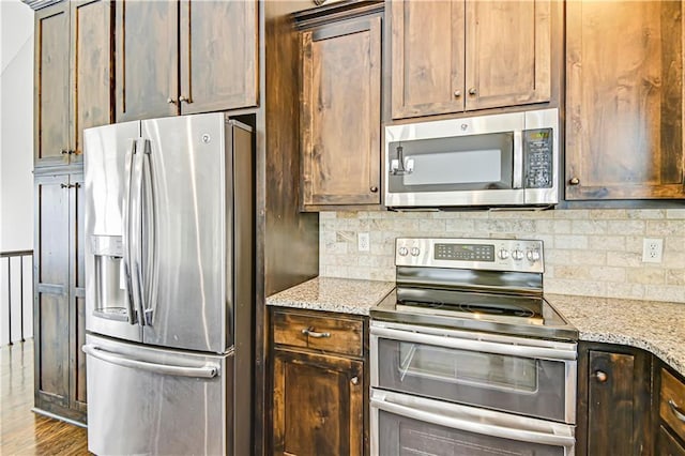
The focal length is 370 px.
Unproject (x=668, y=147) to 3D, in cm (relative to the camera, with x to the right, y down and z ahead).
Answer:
(128, -32, 146)

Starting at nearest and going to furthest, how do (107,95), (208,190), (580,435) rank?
(580,435) → (208,190) → (107,95)

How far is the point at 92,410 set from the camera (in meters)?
1.97

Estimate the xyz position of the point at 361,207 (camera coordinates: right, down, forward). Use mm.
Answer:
(100, -111, 1973)

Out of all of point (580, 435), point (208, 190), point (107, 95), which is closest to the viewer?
point (580, 435)

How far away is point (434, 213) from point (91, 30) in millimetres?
2291

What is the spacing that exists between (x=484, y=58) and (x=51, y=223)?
2.73 m

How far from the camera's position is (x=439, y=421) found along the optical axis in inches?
57.1

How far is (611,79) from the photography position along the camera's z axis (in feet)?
5.02

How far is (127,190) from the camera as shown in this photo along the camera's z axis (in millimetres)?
1718

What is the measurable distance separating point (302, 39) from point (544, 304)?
1.85 m

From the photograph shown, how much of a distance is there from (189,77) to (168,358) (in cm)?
141

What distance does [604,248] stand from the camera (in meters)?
1.80

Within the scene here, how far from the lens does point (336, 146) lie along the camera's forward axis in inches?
79.3

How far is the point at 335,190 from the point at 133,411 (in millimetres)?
1504

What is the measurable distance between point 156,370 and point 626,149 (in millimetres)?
2275

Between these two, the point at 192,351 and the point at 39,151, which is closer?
the point at 192,351

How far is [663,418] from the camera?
3.81ft

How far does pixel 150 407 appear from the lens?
1783mm

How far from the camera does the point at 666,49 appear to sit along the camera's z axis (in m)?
1.46

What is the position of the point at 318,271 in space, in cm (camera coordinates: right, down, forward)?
(-15, 28, 238)

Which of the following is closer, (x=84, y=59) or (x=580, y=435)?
(x=580, y=435)

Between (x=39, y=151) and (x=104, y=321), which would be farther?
(x=39, y=151)
